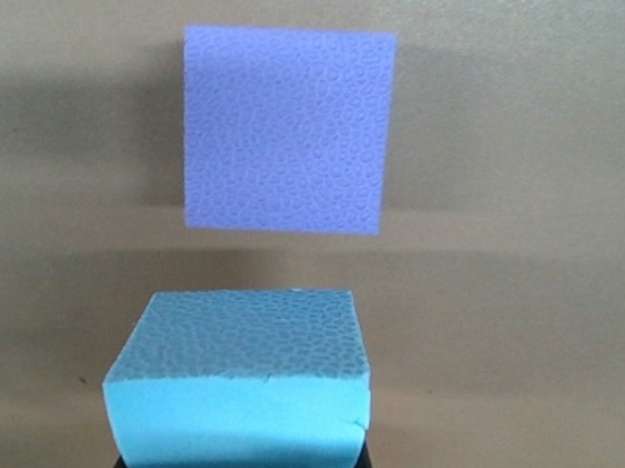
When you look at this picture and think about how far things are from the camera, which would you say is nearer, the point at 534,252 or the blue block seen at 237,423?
The blue block seen at 237,423
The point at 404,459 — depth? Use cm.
28.6 cm
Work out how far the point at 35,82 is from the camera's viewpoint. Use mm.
230 mm
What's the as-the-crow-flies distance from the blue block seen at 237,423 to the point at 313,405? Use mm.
17 mm
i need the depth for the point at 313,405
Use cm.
13.0 cm
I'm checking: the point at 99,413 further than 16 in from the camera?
No
